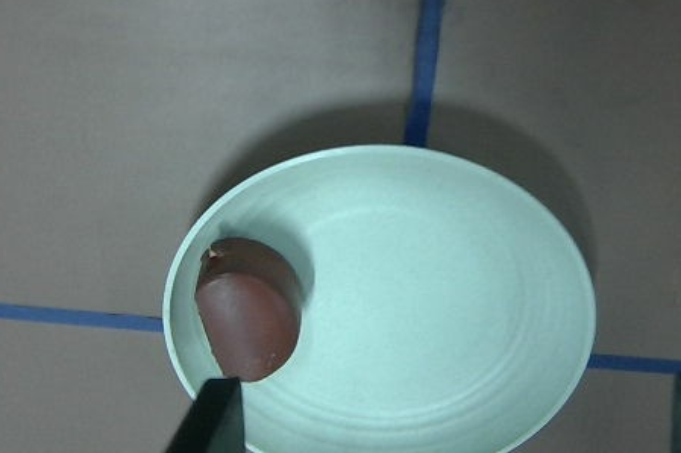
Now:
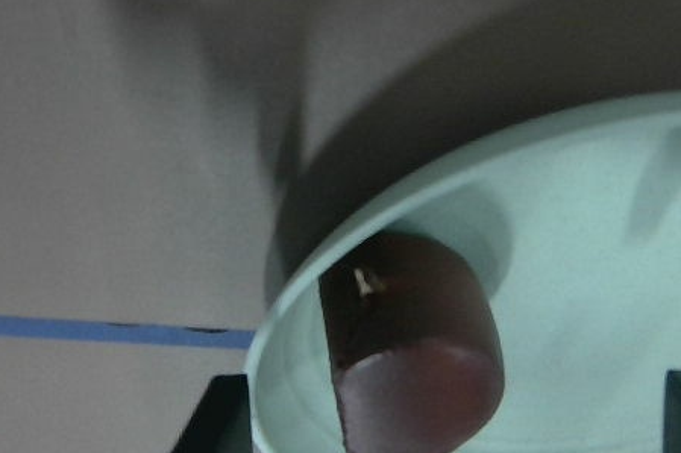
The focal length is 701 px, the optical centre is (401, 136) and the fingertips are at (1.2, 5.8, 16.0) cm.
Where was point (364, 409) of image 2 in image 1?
[212, 317]
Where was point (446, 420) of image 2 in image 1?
[262, 334]
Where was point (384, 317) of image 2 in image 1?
[223, 263]
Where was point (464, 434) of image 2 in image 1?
[276, 352]
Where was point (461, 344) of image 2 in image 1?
[268, 285]
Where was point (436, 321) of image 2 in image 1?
[253, 269]
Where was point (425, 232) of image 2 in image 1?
[259, 239]
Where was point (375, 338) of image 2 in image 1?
[217, 272]
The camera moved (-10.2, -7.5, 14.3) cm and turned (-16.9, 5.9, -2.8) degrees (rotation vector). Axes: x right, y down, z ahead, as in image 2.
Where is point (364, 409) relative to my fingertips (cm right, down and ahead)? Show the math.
Match in image 1: (212, 317)
Lens distortion: small
Corrected for the turn = (212, 317) rotated by (16.9, -5.9, 2.8) degrees = (135, 98)
Disparity in y = 98 - 409 = -311 px
Pixels from centre = 98 - 136 = -38 px
Depth = (focal length * move down - pixels from centre * move ahead) / disparity = (701 * (-7.5) - (-38) * 14.3) / (-311) = (-5257.5 - (-543.4)) / (-311) = -4714.1 / (-311) = 15.2 cm
Right of the camera = (x - centre x) * depth / focal length = (364 - 401) * 15.2 / 701 = -0.8 cm
Down from the camera = (y - centre y) * depth / focal length = (409 - 136) * 15.2 / 701 = 5.9 cm
Offset = (right, down, depth) - fingertips = (-0.8, 5.9, 15.2) - (1.2, 5.8, 16.0) = (-2.0, 0.1, -0.8) cm
Would the fingertips close on that exact spot? yes
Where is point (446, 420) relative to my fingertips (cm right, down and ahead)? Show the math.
Match in image 1: (262, 334)
Lens distortion: small
Corrected for the turn = (262, 334) rotated by (16.9, -5.9, 2.8) degrees = (187, 116)
Disparity in y = 116 - 420 = -304 px
Pixels from centre = 116 - 136 = -20 px
Depth = (focal length * move down - pixels from centre * move ahead) / disparity = (701 * (-7.5) - (-20) * 14.3) / (-304) = (-5257.5 - (-286)) / (-304) = -4971.5 / (-304) = 16.4 cm
Right of the camera = (x - centre x) * depth / focal length = (446 - 401) * 16.4 / 701 = 1.1 cm
Down from the camera = (y - centre y) * depth / focal length = (420 - 136) * 16.4 / 701 = 6.6 cm
Offset = (right, down, depth) - fingertips = (1.1, 6.6, 16.4) - (1.2, 5.8, 16.0) = (-0.1, 0.8, 0.4) cm
Would the fingertips close on that exact spot? yes
